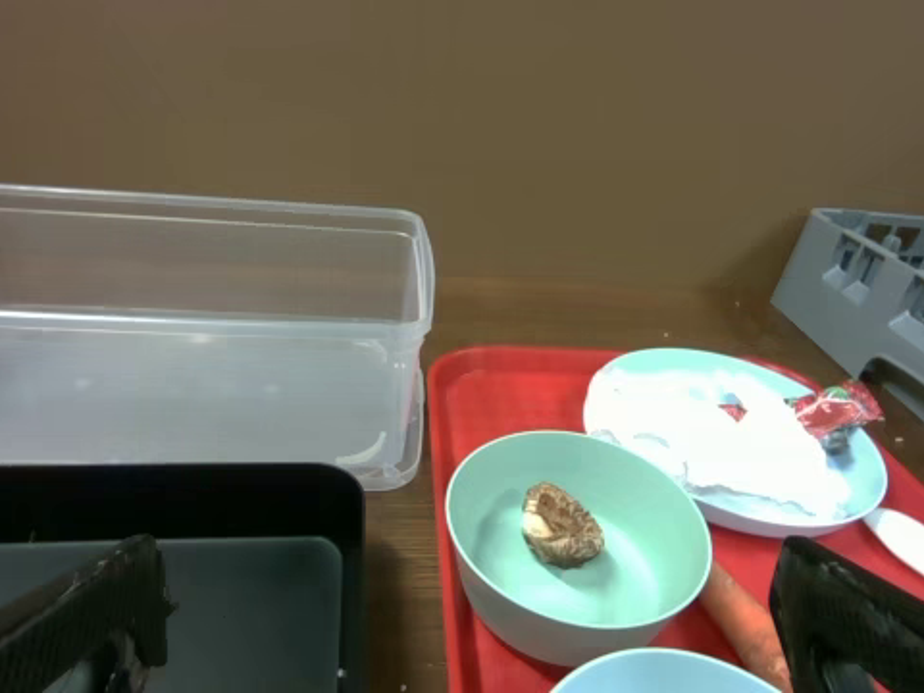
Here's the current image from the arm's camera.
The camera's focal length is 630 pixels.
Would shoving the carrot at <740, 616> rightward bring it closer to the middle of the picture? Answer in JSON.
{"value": "no"}
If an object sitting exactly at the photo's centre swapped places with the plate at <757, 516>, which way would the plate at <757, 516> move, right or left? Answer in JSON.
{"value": "left"}
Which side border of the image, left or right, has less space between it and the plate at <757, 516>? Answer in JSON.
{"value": "right"}
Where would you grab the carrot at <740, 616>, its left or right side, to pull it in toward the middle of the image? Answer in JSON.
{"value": "left"}
